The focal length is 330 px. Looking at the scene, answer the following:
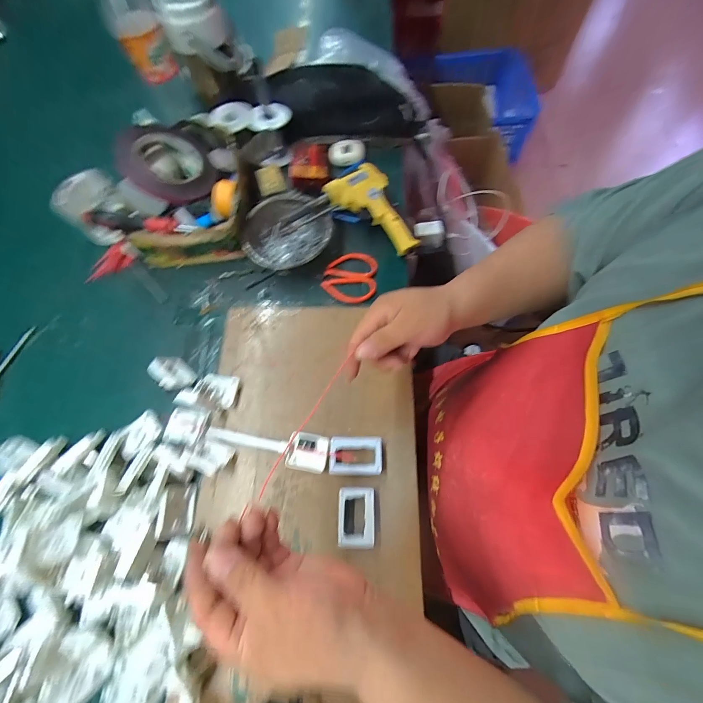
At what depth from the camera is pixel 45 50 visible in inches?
25.82

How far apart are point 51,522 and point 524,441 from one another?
485 mm

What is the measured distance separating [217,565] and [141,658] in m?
0.224

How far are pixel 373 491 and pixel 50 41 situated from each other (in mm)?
1050

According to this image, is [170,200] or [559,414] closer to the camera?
[559,414]

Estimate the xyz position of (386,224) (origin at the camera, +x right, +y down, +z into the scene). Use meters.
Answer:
(0.053, -0.189, 0.484)

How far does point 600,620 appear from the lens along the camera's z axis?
0.626 ft

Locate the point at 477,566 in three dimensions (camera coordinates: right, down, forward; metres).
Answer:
(0.128, 0.219, 0.333)

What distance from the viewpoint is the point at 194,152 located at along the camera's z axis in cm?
48.9

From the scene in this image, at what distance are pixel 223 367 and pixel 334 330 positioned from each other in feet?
0.526

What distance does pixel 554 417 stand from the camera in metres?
0.261

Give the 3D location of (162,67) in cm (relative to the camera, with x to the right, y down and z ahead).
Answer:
(-27.7, -41.4, 47.6)

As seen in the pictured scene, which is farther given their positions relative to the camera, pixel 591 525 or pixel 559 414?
pixel 559 414

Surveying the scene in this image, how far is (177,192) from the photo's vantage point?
18.21 inches

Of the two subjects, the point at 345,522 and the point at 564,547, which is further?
the point at 345,522

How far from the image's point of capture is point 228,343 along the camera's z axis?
0.459 meters

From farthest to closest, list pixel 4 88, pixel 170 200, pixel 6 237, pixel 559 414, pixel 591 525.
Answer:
pixel 4 88, pixel 6 237, pixel 170 200, pixel 559 414, pixel 591 525

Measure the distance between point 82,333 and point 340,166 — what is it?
0.471m

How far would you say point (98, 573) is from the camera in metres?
0.343

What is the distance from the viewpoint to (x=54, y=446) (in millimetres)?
394

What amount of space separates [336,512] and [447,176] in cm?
59.4

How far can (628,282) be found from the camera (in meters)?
0.249

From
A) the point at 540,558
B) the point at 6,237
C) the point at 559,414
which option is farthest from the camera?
the point at 6,237
